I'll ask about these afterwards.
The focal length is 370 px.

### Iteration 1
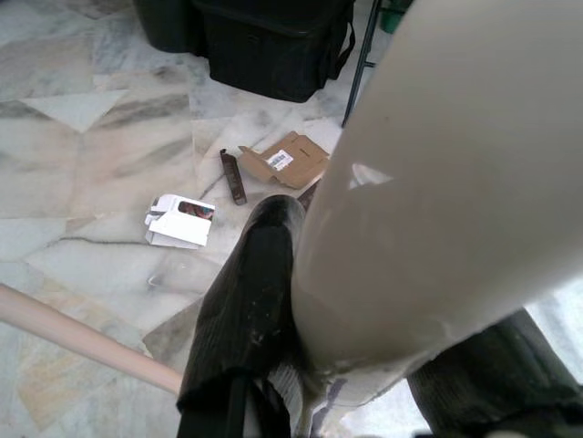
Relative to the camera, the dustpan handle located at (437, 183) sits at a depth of 0.07 meters.
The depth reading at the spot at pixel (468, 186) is 0.06 meters.
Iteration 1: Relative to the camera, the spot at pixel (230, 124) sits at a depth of 1.06 meters.
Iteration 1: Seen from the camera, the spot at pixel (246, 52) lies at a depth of 1.03 meters.

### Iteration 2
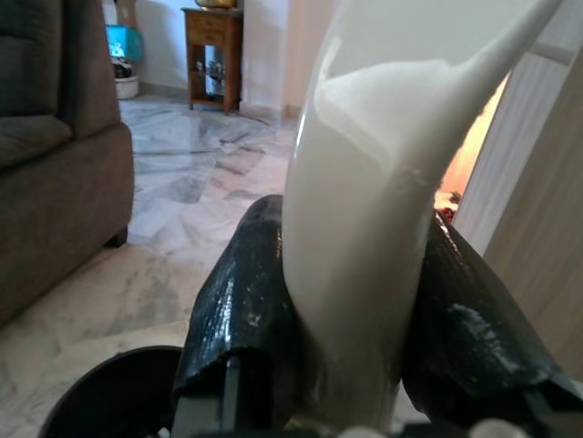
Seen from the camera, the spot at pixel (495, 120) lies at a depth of 1.17 meters.
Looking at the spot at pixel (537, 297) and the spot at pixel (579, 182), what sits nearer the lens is the spot at pixel (579, 182).

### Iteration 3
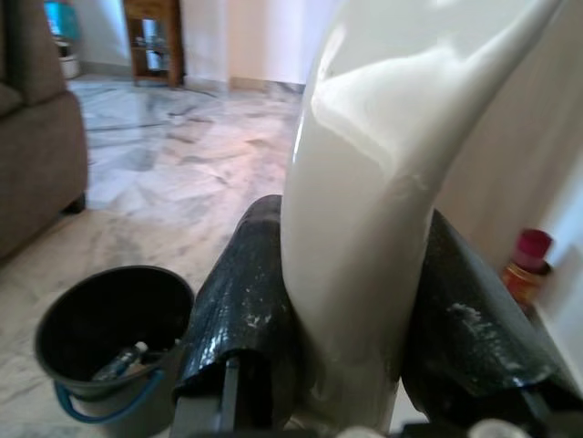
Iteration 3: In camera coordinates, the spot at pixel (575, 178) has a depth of 0.98 meters.
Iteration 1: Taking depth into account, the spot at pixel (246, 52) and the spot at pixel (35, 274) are 0.76 meters apart.

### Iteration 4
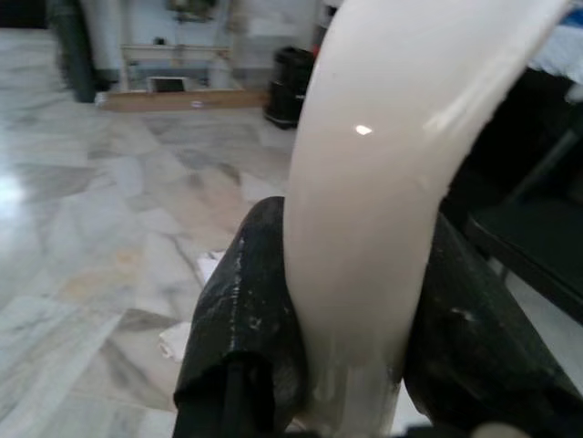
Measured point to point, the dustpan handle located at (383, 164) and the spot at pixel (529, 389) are 0.06 meters apart.
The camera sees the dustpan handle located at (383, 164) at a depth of 0.09 meters.
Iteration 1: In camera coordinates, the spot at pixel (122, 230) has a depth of 0.87 meters.
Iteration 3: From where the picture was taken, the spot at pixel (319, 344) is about 0.07 meters away.
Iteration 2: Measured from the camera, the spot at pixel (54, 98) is 0.92 meters away.
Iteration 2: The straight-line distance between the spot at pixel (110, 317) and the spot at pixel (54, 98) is 0.61 meters.
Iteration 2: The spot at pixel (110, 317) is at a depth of 1.07 meters.
